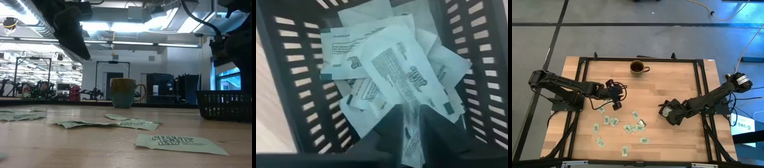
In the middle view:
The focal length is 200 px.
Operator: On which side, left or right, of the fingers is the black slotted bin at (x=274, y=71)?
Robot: left
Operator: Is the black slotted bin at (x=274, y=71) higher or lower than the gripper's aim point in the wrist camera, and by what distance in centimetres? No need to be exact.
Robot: 3 centimetres up
